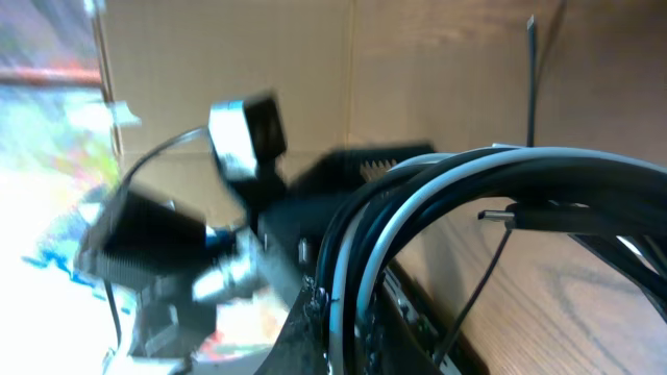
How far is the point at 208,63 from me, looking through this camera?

82 cm.

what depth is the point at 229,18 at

80 cm.

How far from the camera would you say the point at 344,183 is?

24 cm.

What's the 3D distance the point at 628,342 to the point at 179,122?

89 cm.

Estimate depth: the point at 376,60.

71 cm.

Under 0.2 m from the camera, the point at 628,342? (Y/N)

N.

